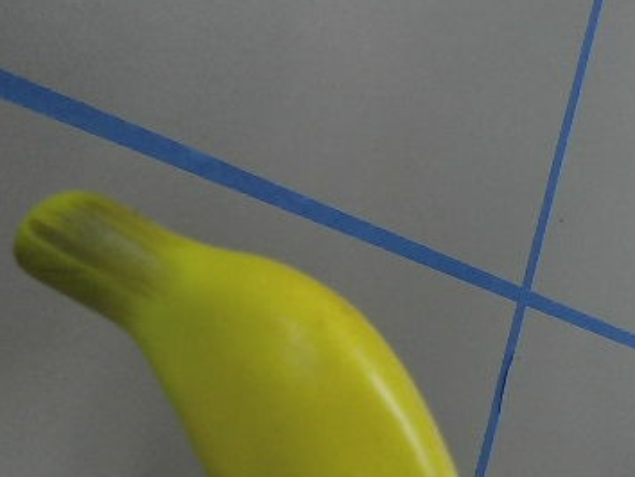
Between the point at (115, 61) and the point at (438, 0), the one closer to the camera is the point at (115, 61).
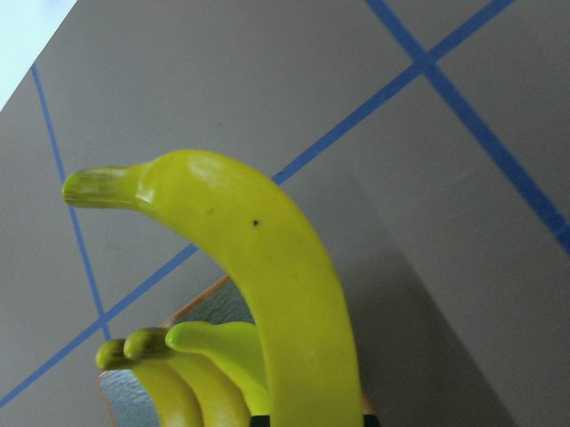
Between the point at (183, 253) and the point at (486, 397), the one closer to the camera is the point at (486, 397).
